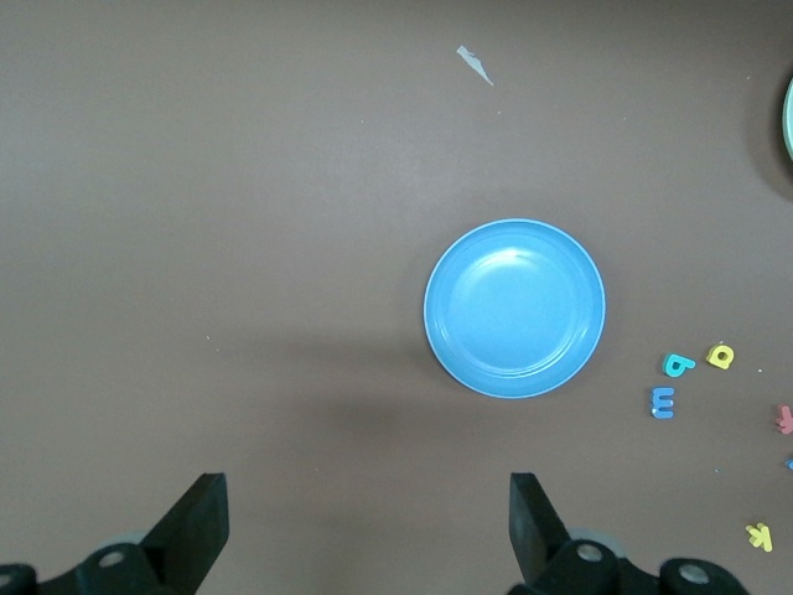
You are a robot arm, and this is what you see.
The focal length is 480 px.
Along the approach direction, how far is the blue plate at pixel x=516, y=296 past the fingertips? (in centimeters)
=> around 37.4 centimetres
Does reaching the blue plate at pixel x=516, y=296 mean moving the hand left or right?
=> right
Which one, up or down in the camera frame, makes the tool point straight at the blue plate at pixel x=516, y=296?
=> up
